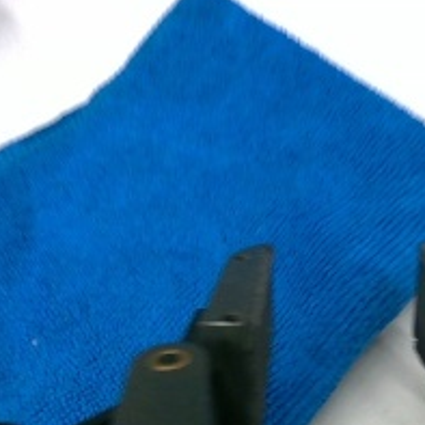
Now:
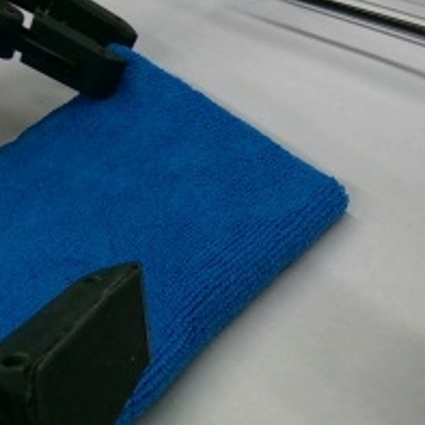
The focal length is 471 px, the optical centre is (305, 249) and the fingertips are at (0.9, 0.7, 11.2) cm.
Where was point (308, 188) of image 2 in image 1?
out of view
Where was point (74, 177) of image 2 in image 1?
[165, 151]
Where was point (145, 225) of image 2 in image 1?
[263, 213]
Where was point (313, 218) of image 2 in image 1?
out of view
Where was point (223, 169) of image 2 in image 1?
[357, 148]
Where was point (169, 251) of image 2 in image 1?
[305, 249]
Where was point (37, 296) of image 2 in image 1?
[141, 296]
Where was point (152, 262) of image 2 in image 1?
[281, 261]
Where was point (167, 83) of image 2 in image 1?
[268, 34]
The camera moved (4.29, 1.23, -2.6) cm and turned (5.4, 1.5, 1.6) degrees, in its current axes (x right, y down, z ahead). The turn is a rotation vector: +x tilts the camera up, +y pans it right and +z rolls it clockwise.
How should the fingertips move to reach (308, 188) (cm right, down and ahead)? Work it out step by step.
Match in image 1: out of view, so can't triangulate
Depth ≈ 17.4 cm
Right of the camera = (x - centre x) * depth / focal length = (308 - 305) * 17.4 / 471 = 0.1 cm
Down from the camera = (y - centre y) * depth / focal length = (188 - 249) * 17.4 / 471 = -2.3 cm
Offset = (right, down, depth) - fingertips = (0.1, -2.3, 17.4) - (0.9, 0.7, 11.2) = (-0.8, -3.0, 6.2) cm
Between the fingers? no
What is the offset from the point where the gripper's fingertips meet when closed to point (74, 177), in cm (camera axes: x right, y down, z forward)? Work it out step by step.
Match in image 1: (165, 151)
Lens distortion: small
With the camera's turn undone = (165, 151) rotated by (-5.4, -1.5, -1.6) degrees = (152, 200)
Disparity in x = 152 - 74 = 78 px
Pixels from centre = 152 - 305 = -153 px
Depth = (focal length * move right - pixels from centre * move ahead) / disparity = (471 * 4.29 - (-153) * (-2.6)) / 78 = (2020.59 - 397.8) / 78 = 1622.79 / 78 = 20.8 cm
Right of the camera = (x - centre x) * depth / focal length = (74 - 305) * 20.8 / 471 = -10.2 cm
Down from the camera = (y - centre y) * depth / focal length = (177 - 249) * 20.8 / 471 = -3.2 cm
Offset = (right, down, depth) - fingertips = (-10.2, -3.2, 20.8) - (0.9, 0.7, 11.2) = (-11.1, -3.9, 9.6) cm
Between the fingers? no
